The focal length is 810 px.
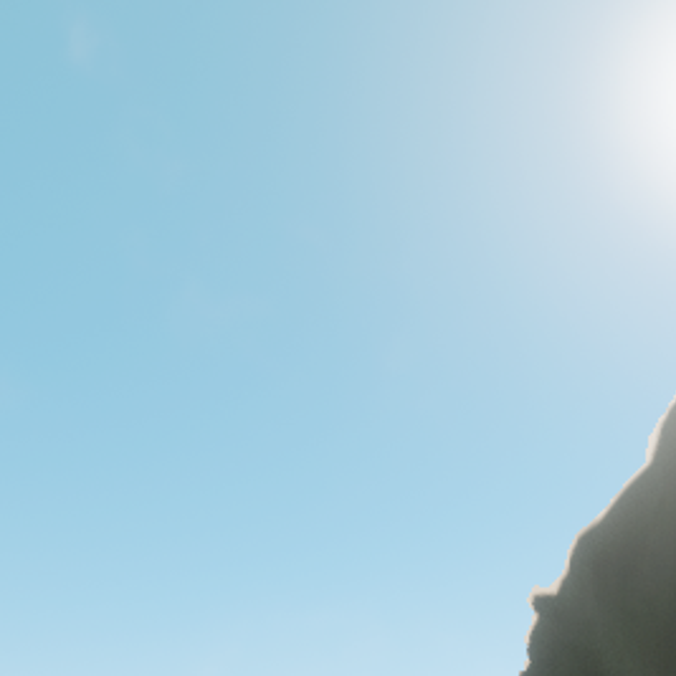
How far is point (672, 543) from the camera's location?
1496 inches

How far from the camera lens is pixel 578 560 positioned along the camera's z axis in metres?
46.0

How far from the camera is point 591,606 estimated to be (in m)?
46.2

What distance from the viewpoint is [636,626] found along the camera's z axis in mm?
39499
